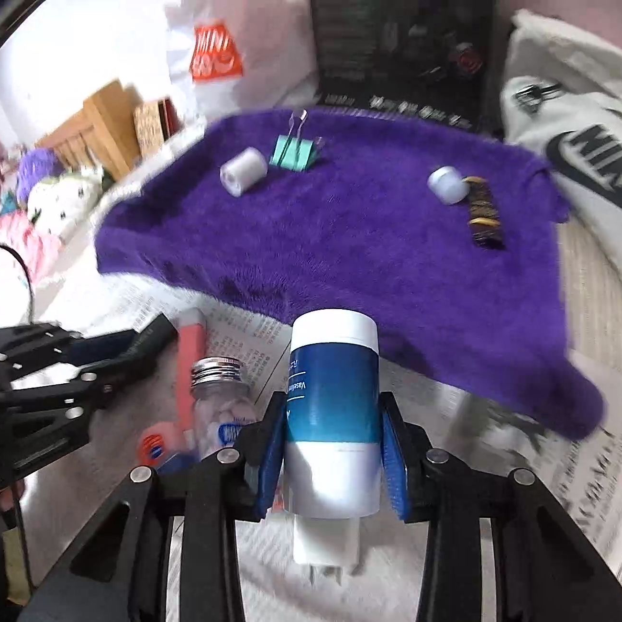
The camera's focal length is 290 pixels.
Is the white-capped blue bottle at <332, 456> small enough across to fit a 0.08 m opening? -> yes
